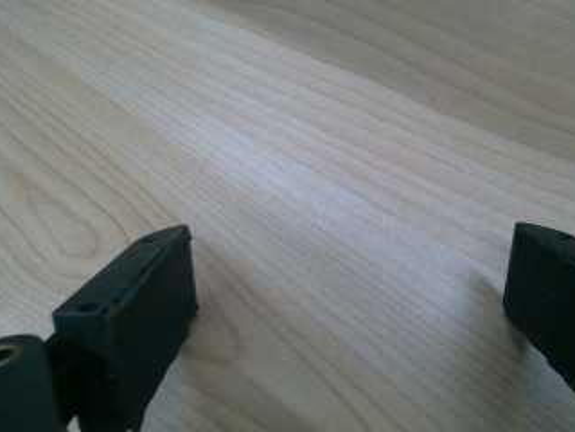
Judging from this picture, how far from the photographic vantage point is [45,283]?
11.0 centimetres

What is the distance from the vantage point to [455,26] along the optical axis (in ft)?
0.499

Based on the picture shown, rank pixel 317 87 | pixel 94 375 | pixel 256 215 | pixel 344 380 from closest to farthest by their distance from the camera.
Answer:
pixel 94 375
pixel 344 380
pixel 256 215
pixel 317 87

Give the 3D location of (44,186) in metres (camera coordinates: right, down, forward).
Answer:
(-0.075, -0.009, 0.126)

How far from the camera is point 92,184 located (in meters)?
0.125

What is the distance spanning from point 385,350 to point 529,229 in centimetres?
4.4

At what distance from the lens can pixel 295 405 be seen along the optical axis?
9.1cm

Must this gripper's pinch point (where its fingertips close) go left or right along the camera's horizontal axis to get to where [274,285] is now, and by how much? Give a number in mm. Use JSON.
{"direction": "left", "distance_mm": 21}

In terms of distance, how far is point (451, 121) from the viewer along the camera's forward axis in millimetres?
128

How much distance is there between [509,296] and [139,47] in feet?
0.503

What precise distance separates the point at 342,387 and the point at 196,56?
0.413ft

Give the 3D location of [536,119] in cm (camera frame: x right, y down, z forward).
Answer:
(8.5, -3.3, 12.7)

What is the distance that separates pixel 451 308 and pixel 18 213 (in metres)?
0.127

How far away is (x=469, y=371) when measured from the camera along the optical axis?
91mm

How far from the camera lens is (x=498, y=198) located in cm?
11.3

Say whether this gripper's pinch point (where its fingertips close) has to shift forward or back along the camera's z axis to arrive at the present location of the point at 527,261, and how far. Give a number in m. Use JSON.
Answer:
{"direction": "back", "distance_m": 0.035}

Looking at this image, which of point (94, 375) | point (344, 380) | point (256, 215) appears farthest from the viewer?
point (256, 215)

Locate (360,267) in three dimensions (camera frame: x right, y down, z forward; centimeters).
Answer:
(2.0, 1.4, 10.6)

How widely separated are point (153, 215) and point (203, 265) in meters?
0.023

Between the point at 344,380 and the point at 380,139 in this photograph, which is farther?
the point at 380,139

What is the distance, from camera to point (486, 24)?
0.151m

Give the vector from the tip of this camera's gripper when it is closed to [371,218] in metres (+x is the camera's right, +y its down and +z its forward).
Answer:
(0.007, -0.006, 0.002)

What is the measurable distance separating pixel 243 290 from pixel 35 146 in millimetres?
87

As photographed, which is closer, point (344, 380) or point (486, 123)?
point (344, 380)

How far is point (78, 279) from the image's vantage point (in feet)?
0.360

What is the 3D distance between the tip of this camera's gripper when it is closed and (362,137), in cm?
3.7

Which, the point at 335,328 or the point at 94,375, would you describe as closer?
the point at 94,375
